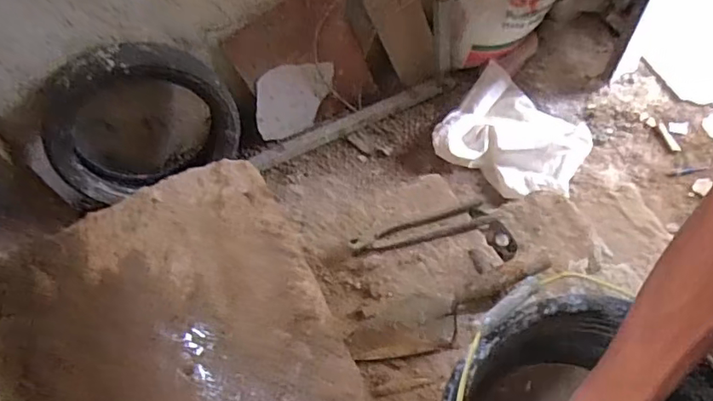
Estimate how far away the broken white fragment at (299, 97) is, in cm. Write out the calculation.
Endpoints: (285, 64), (284, 140)
Physical size ≈ 23.2 cm
Size in the image = √((285 − 284)² + (140 − 64)²) = 76 px
Focal length ≈ 550 px
Distance = focal length × physical size ÷ size in the image = 550 × 23.2 ÷ 76 = 167.9 cm
